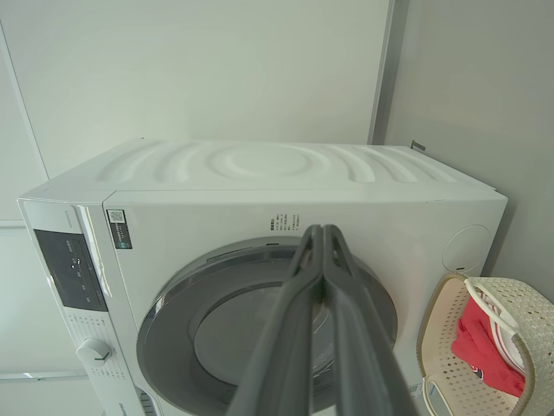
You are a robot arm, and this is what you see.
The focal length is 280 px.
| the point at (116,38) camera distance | 92 cm |
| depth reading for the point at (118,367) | 61 cm |
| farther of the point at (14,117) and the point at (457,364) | the point at (14,117) |
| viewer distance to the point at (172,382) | 53 cm |
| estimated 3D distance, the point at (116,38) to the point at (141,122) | 24 cm |
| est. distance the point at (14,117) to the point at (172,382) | 98 cm |
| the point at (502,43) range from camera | 52 cm |
